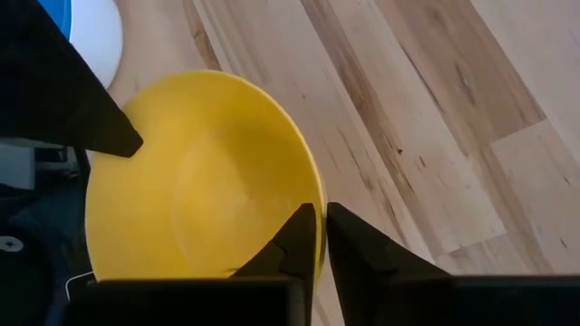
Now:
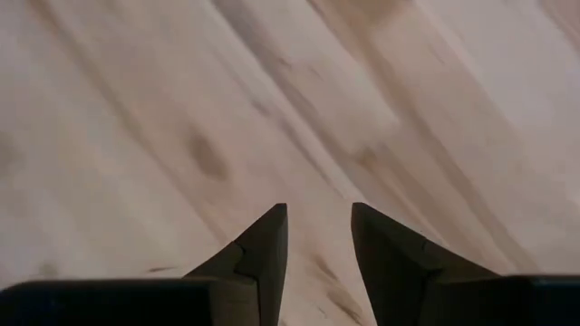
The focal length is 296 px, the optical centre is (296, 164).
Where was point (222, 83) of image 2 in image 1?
[337, 153]
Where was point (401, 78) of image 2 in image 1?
[518, 190]
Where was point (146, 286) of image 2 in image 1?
on the gripper
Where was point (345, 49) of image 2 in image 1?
[462, 149]
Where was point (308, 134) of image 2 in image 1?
[407, 218]
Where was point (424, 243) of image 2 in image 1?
on the gripper
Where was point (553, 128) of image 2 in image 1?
out of view
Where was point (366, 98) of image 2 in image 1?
[474, 200]
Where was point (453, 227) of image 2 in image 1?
out of view
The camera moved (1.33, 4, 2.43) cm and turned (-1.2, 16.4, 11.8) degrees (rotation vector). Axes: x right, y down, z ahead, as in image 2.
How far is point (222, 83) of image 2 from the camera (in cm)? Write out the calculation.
Same point in image 1: (337, 153)
Lens distortion: small
With the camera's turn undone = (337, 153) rotated by (1.2, -16.4, -11.8) degrees = (248, 147)
Shift in y = 147 − 83 = 64 px
Pixels from centre = 147 − 164 = -17 px
Depth = (focal length × move down − pixels from centre × move ahead) / shift = (296 × 4 − (-17) × 2.43) / 64 = (1184 − (-41.31)) / 64 = 1225.31 / 64 = 19.1 cm
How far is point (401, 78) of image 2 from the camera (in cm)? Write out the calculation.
Same point in image 1: (518, 190)
Lens distortion: small
With the camera's turn undone = (518, 190) rotated by (1.2, -16.4, -11.8) degrees = (407, 149)
Shift in y = 149 − 78 = 71 px
Pixels from centre = 149 − 164 = -15 px
Depth = (focal length × move down − pixels from centre × move ahead) / shift = (296 × 4 − (-15) × 2.43) / 71 = (1184 − (-36.45)) / 71 = 1220.45 / 71 = 17.2 cm
